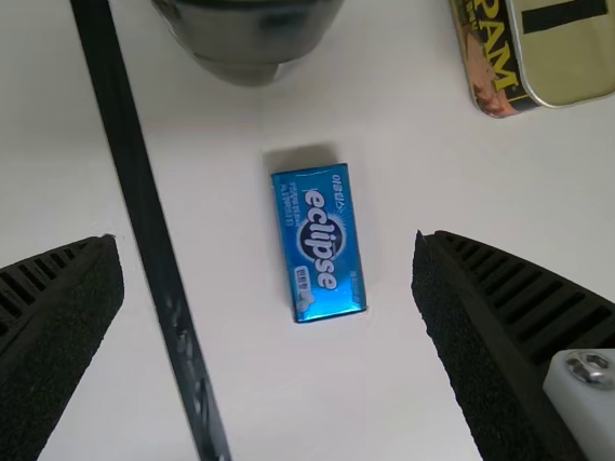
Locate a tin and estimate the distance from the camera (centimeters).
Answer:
(566, 31), 19.9 centimeters

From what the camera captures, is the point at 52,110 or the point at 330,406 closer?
the point at 52,110

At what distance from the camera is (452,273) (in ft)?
0.311

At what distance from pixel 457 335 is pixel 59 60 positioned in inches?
8.87

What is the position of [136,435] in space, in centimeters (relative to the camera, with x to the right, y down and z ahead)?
(-9.5, 11.5, 23.6)

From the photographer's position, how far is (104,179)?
218mm

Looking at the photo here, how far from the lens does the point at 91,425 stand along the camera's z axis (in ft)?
0.762

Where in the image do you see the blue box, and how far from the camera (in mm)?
[321, 243], 209 mm

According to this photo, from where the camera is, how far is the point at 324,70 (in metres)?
0.226

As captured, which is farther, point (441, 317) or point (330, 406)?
point (330, 406)

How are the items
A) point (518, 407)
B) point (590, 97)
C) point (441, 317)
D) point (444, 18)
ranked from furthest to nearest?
point (444, 18) → point (590, 97) → point (441, 317) → point (518, 407)

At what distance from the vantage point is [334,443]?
25.2 cm

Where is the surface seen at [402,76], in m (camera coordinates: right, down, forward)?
(0.052, -0.085, 0.232)

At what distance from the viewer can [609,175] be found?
0.839 feet

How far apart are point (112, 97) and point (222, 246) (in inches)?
3.78

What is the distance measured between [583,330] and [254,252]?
0.175 m

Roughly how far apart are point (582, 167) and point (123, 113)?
26.2cm

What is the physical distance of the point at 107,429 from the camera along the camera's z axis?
0.767ft

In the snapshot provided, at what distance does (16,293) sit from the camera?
0.085m
